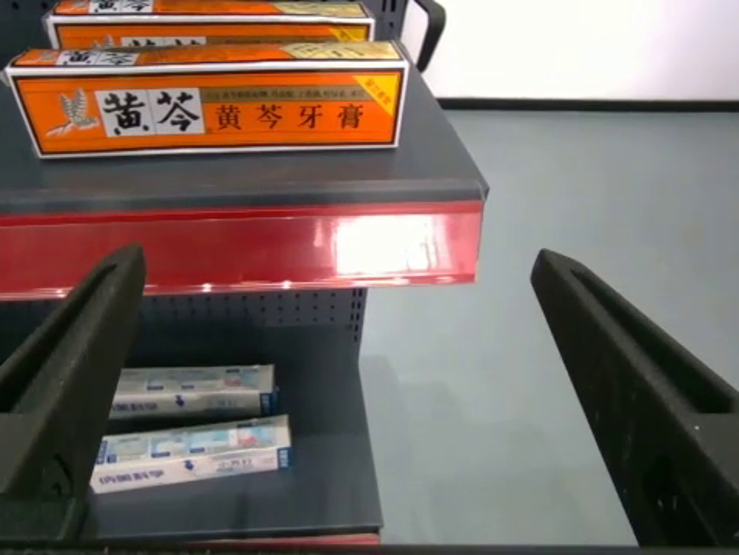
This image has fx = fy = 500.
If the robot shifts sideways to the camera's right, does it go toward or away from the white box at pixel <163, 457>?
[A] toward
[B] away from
B
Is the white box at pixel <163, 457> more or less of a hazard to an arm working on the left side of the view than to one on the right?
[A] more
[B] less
A
